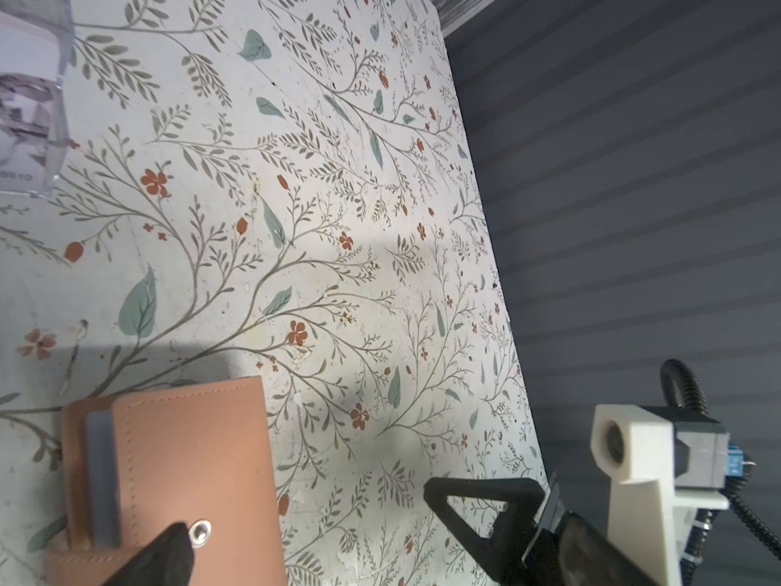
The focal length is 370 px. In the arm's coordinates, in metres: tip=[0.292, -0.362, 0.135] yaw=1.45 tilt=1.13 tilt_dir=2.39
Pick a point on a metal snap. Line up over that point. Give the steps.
Metal snap: pixel (203, 527)
Spot straight below the gripper: (197, 521)
Offset right in the picture ≈ 0.002 m
Offset up in the picture ≈ -0.002 m
Picture right, in the arm's axes = (cos(yaw), sin(yaw)) = (cos(1.45), sin(1.45)) = (0.121, 0.993)
Picture up, in the arm's axes = (-sin(yaw), cos(yaw)) = (-0.993, 0.121)
Move = offset right × picture right + offset up × picture up = 0.002 × (0.121, 0.993) + (-0.002) × (-0.993, 0.121) = (0.002, 0.002) m
Target = tip + move = (0.292, -0.362) + (0.002, 0.002) = (0.294, -0.360) m
Length of the move = √(0.002² + 0.002²) = 0.003 m
Lined up already (within 0.02 m)? 0.003 < 0.02, so yes
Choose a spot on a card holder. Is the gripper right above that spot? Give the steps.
Card holder: pixel (195, 472)
Spot straight below the gripper: (197, 521)
Offset right in the picture ≈ -0.004 m
Offset up in the picture ≈ 0.017 m
Picture right, in the arm's axes = (cos(yaw), sin(yaw)) = (cos(1.45), sin(1.45)) = (0.121, 0.993)
Picture up, in the arm's axes = (-sin(yaw), cos(yaw)) = (-0.993, 0.121)
Move = offset right × picture right + offset up × picture up = -0.004 × (0.121, 0.993) + 0.017 × (-0.993, 0.121) = (-0.017, -0.002) m
Target = tip + move = (0.292, -0.362) + (-0.017, -0.002) = (0.275, -0.364) m
Length of the move = √((-0.017)² + (-0.002)²) = 0.017 m
Lined up (within 0.02 m)? 0.017 < 0.02, so yes
